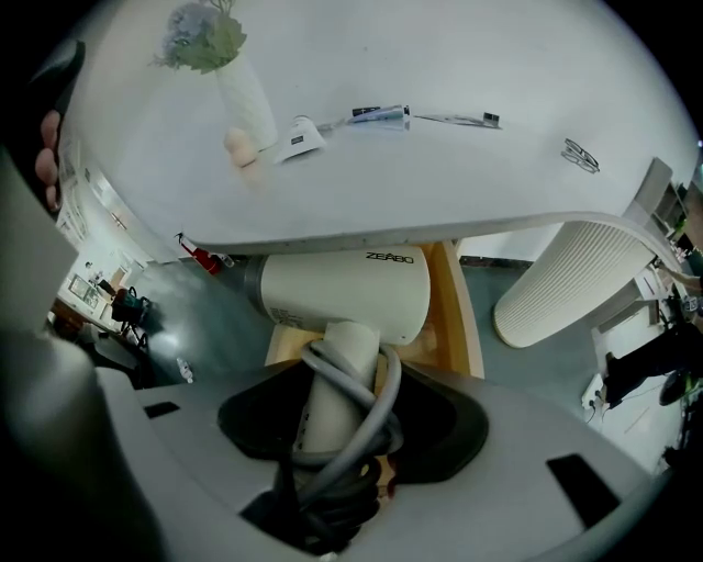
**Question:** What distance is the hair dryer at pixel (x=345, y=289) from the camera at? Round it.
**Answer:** 8 centimeters

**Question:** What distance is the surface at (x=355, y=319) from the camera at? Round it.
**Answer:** 9 centimeters

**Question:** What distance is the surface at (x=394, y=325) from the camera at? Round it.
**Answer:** 8 centimeters

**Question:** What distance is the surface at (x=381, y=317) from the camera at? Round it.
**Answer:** 8 centimeters

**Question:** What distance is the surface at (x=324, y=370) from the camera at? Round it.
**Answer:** 7 centimeters

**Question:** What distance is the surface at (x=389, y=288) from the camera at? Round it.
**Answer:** 8 centimeters

